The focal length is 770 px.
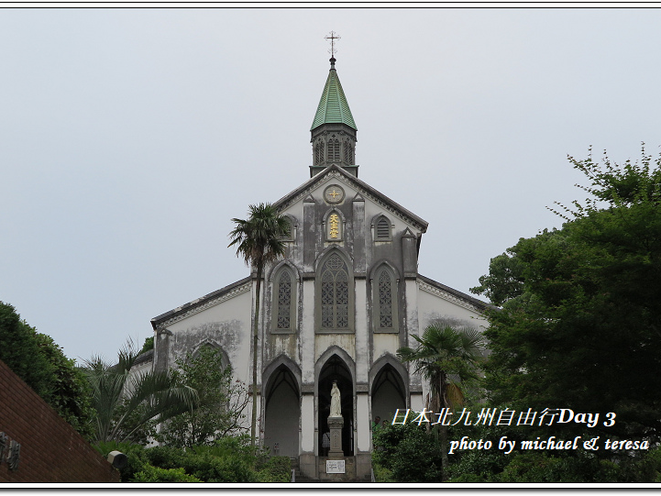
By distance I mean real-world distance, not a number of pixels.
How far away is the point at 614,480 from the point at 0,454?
11.9m

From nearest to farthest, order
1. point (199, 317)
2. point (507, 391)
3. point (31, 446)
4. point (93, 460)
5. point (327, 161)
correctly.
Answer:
point (31, 446) < point (93, 460) < point (507, 391) < point (199, 317) < point (327, 161)

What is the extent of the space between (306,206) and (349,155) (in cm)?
956

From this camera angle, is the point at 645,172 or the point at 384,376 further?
the point at 384,376

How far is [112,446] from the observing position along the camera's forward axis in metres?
14.4

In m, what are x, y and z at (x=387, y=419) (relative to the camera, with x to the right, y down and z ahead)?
(2.34, 7.07, 31.66)

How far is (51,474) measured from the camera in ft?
37.2

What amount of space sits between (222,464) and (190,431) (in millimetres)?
8257

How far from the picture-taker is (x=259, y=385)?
104 feet

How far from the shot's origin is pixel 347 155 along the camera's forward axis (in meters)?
43.6

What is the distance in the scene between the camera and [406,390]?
31.4 metres

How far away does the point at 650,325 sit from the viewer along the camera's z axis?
13765mm

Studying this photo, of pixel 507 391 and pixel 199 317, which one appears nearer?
pixel 507 391

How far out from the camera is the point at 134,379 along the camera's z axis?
17.1 m

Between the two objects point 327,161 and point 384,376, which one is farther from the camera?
point 327,161

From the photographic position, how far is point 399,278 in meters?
33.8

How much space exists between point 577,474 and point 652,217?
19.3ft

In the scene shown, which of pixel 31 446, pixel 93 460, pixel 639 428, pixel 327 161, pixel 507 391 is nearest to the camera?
pixel 31 446

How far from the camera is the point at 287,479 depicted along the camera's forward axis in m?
26.1

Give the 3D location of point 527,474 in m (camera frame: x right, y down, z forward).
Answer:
(4.51, 5.18, 17.59)

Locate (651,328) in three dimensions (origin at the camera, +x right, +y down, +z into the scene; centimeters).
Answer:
(574, 144, 1377)

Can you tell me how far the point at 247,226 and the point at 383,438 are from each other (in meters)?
8.25

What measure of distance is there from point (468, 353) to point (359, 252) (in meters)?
12.0
